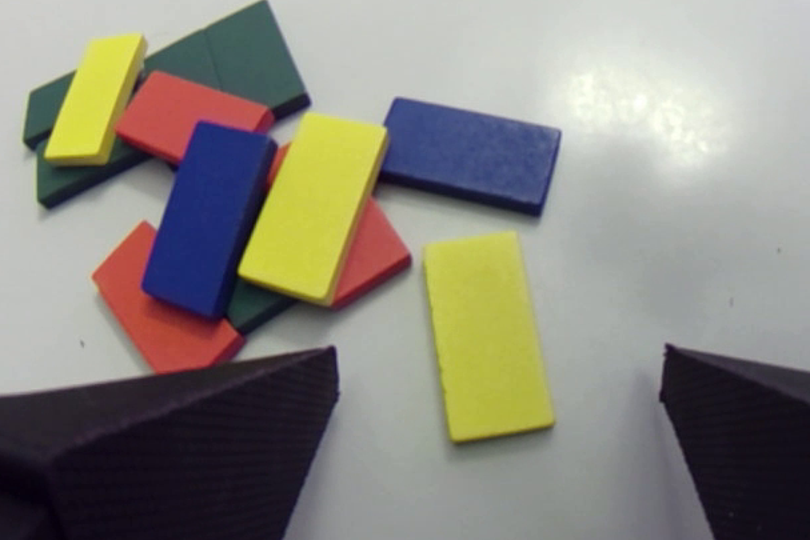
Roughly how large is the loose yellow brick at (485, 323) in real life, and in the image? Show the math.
Real size ≈ 4.2 cm
Edge pixels: (471, 236), (503, 436)
Size in the image = √((503 - 471)² + (436 - 236)²) = 203 px
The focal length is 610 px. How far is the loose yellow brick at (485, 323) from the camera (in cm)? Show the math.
Depth = focal length · real size / size in the image = 610 · 4.2 / 203 = 12.6 cm
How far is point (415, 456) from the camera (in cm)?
11.5
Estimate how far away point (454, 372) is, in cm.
11.7
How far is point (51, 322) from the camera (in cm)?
12.5
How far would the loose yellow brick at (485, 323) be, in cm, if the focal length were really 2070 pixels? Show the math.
Depth = focal length · real size / size in the image = 2070 · 4.2 / 203 = 42.8 cm
